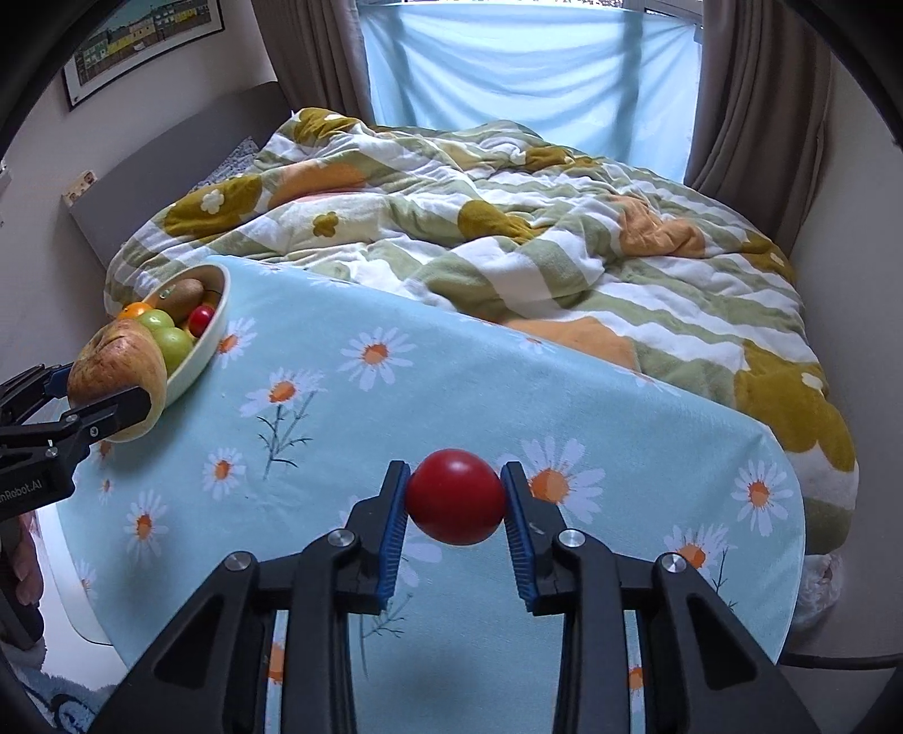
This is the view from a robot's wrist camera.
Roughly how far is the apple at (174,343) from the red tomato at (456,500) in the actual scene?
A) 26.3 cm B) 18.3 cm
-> A
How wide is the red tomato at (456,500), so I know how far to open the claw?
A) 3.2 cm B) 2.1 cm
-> A
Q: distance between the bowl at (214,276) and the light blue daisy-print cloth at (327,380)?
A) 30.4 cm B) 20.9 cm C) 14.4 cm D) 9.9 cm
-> B
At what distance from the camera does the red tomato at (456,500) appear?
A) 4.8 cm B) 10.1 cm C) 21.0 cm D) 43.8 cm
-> B
